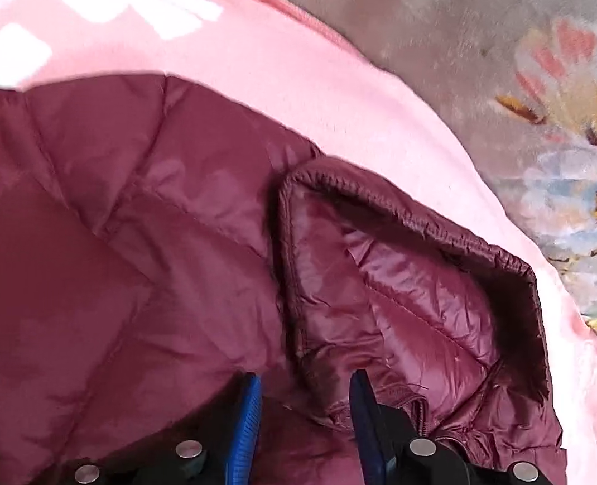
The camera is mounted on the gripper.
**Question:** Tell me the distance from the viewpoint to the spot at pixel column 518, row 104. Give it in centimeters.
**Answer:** Roughly 25.2 cm

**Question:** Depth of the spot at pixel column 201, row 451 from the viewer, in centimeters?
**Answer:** Roughly 6.8 cm

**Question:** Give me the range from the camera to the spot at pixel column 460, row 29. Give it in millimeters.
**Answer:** Roughly 216 mm

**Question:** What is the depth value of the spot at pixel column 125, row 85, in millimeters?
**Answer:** Roughly 123 mm

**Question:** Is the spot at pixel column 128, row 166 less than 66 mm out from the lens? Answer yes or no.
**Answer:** No

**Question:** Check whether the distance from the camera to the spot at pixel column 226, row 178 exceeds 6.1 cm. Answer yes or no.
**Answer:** Yes

